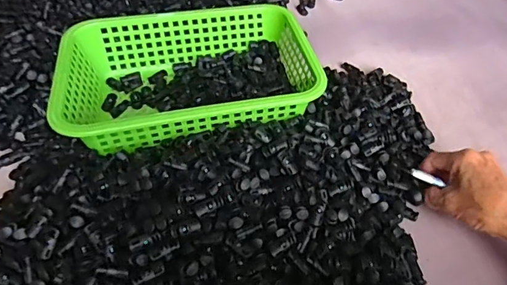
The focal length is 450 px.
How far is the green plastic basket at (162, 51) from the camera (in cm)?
56.7
